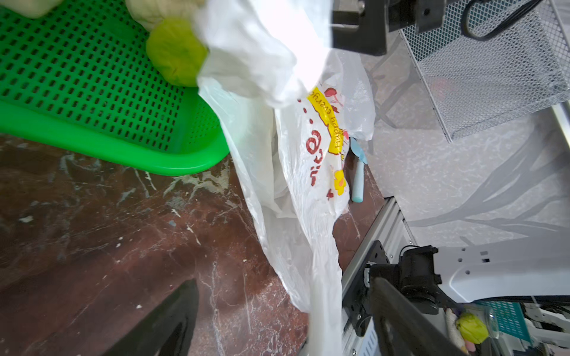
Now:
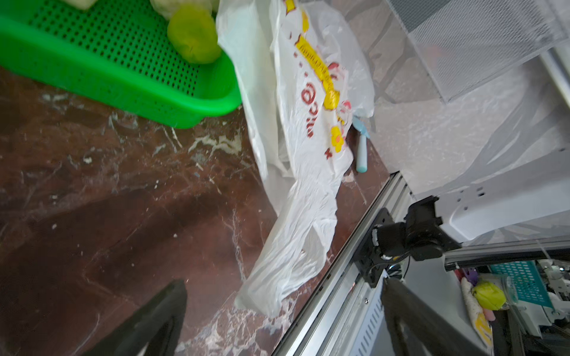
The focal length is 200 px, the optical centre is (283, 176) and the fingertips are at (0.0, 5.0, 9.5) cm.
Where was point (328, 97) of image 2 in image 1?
[334, 141]
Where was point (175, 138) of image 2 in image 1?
[147, 180]
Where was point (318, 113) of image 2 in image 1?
[323, 159]
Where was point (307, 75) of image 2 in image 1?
[312, 121]
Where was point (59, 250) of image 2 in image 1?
out of view
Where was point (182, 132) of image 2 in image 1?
[157, 176]
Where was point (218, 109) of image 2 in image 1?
[198, 167]
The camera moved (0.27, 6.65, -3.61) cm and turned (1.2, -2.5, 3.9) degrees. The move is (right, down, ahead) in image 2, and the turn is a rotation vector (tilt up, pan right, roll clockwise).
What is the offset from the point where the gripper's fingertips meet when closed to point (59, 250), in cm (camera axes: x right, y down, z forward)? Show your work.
In image 1: out of view, so can't triangulate
Depth by eye ≈ 17.6 cm
Right of the camera ≈ -19.8 cm
Down from the camera ≈ 6.1 cm
Offset = (right, down, depth) - fingertips = (-19.8, 6.1, 17.6) - (0.0, 5.0, 9.5) = (-19.8, 1.1, 8.1) cm
Would the fingertips close on that exact spot? no
